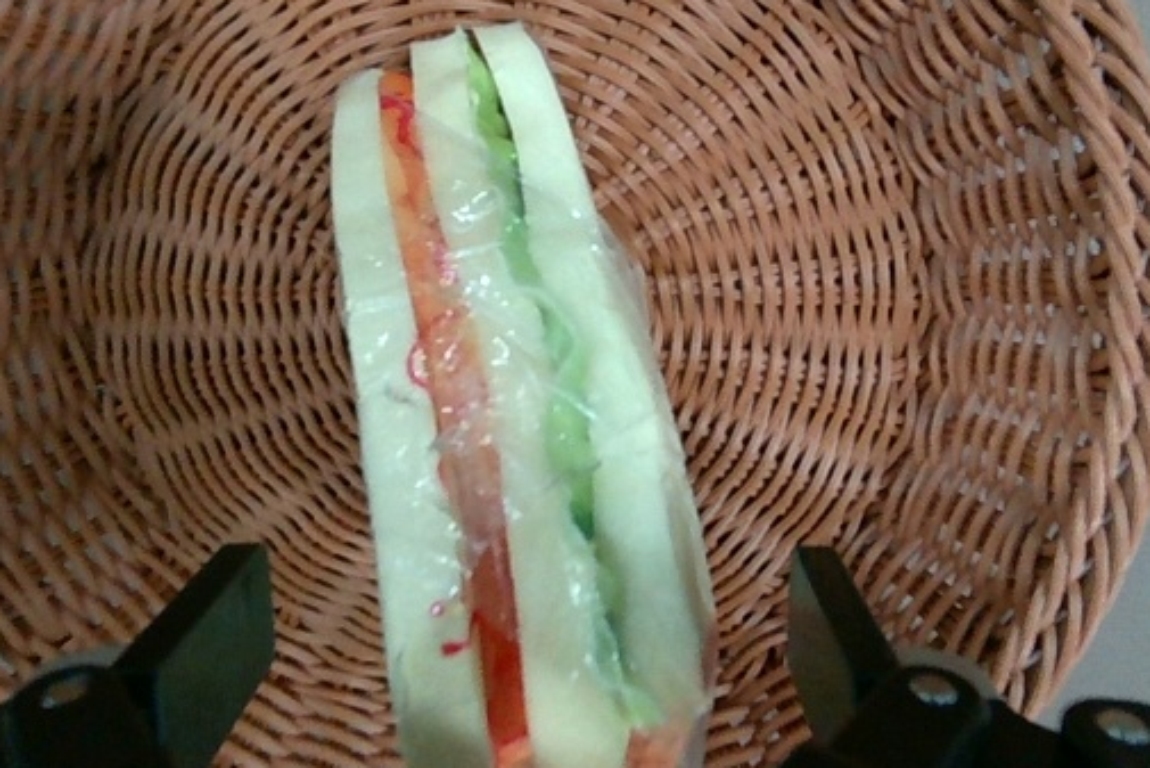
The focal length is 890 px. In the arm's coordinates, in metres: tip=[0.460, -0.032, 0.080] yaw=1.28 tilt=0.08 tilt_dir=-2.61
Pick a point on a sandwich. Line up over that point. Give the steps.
Sandwich: pixel (511, 475)
Where the gripper would land: (537, 563)
Offset right in the picture ≈ 0.000 m
Offset up in the picture ≈ 0.027 m
Picture right, in the arm's axes = (cos(yaw), sin(yaw)) = (cos(1.28), sin(1.28)) = (0.287, 0.958)
Picture up, in the arm's axes = (-sin(yaw), cos(yaw)) = (-0.958, 0.287)
Move = offset right · picture right + offset up · picture up = 0.000 · (0.287, 0.958) + 0.027 · (-0.958, 0.287) = (-0.026, 0.008) m
Target = tip + move = (0.460, -0.032) + (-0.026, 0.008) = (0.434, -0.024) m
Length of the move = √((-0.026)² + 0.008²) = 0.027 m
Lined up before moving (within 0.02 m)? 0.027 ≥ 0.02, so no
